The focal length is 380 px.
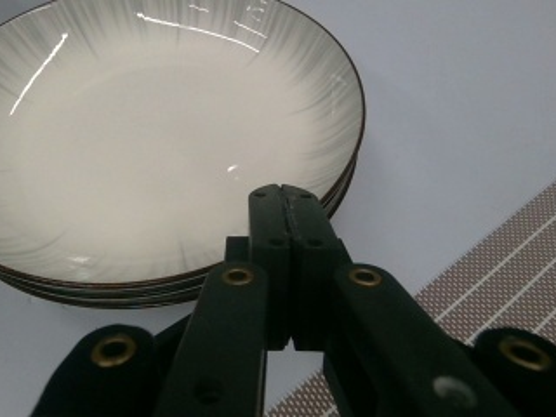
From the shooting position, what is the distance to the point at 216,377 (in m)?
0.05

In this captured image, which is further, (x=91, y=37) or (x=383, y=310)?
(x=91, y=37)

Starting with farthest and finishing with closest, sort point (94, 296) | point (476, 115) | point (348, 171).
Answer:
1. point (476, 115)
2. point (348, 171)
3. point (94, 296)

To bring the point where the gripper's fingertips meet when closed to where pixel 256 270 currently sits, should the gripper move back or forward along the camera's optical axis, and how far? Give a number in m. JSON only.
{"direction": "back", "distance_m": 0.040}

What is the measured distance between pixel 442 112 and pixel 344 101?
0.09 m

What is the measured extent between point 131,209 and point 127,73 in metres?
0.09

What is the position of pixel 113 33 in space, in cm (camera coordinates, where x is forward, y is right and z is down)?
(20.5, -9.2, -9.9)

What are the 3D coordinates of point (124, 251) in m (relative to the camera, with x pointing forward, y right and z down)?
(0.155, -0.065, 0.018)

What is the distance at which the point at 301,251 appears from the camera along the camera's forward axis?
7.7 cm

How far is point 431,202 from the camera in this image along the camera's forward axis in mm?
190

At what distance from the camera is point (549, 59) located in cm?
26.7

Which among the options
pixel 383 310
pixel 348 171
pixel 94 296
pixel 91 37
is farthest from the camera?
pixel 91 37

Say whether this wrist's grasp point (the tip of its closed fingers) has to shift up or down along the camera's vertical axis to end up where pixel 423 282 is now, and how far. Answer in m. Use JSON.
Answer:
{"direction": "down", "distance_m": 0.025}

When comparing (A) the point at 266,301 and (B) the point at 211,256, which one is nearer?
(A) the point at 266,301

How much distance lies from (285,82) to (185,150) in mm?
64

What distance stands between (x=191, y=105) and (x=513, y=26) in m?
0.25

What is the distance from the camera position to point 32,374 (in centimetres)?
13.0

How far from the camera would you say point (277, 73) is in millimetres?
202

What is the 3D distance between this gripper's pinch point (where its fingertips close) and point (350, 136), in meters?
0.06

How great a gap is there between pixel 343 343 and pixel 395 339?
16mm

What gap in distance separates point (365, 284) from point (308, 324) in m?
0.02

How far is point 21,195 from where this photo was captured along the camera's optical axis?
16.2cm

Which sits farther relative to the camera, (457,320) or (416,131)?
(416,131)

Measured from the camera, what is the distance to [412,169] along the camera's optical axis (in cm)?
20.2

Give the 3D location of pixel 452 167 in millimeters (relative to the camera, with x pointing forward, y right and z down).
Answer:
(204, 91, -21)

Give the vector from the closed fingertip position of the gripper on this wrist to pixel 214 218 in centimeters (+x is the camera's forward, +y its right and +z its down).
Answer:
(5.5, -2.9, -0.2)

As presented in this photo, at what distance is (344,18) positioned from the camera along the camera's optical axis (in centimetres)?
28.4
